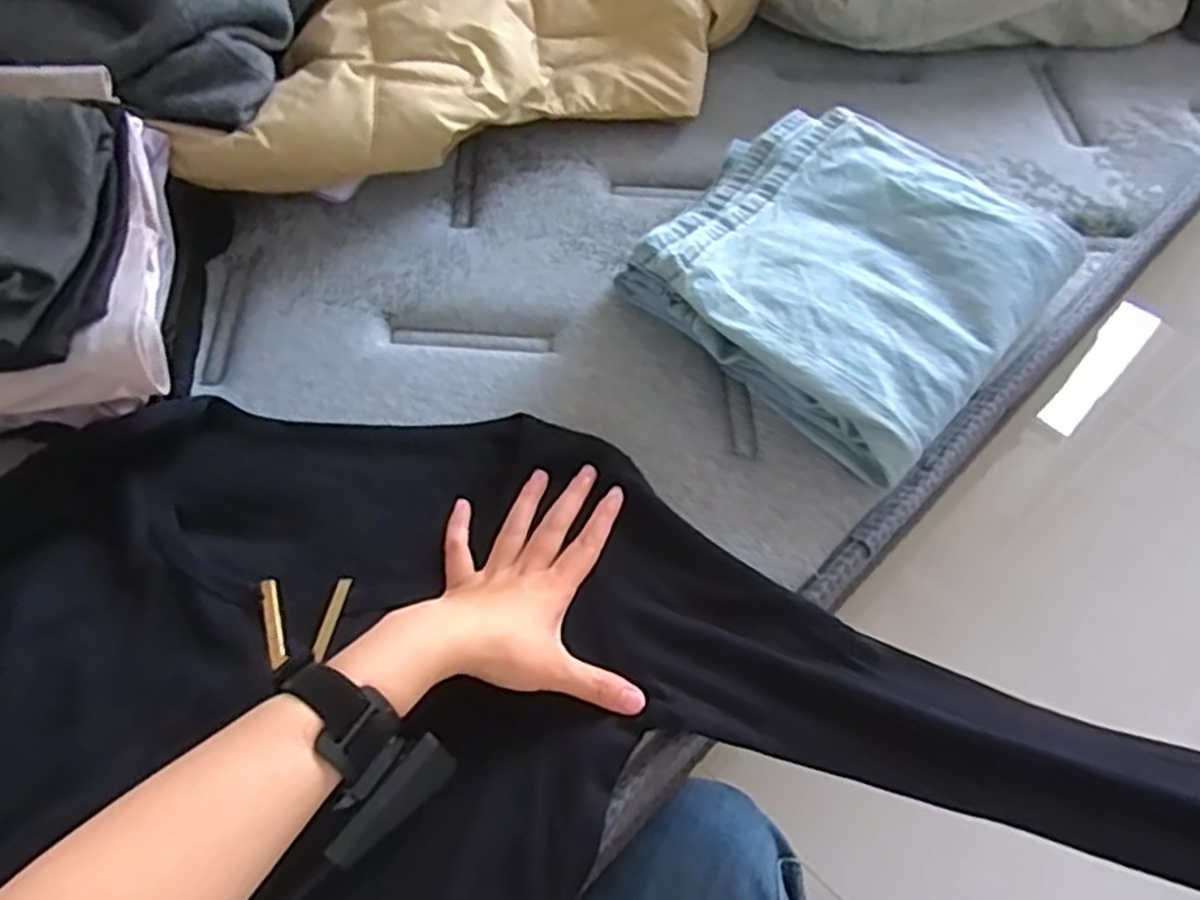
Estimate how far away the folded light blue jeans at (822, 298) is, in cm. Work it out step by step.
Edges: (724, 162), (994, 373)
True size ~ 24.7 cm
Size in the image = sqrt((994 - 724)**2 + (373 - 162)**2) = 343 px
Focal length ~ 800 px
Depth = focal length * true size / size in the image = 800 * 24.7 / 343 = 57.6 cm
